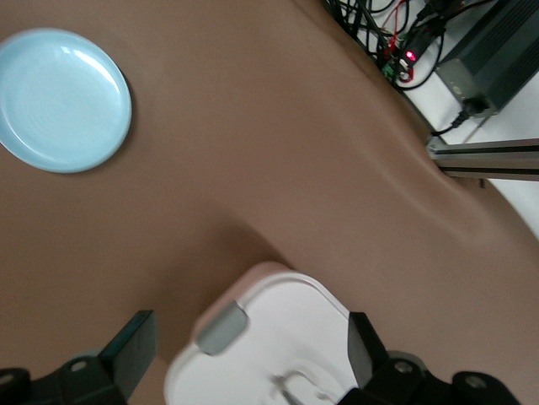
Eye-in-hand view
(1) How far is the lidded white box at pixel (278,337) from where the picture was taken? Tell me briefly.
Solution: Depth: 39.3 cm.
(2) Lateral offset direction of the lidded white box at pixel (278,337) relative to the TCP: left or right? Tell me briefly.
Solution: Right, as far as I can tell.
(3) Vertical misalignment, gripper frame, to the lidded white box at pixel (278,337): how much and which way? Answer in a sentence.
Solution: It's 11.6 cm down.
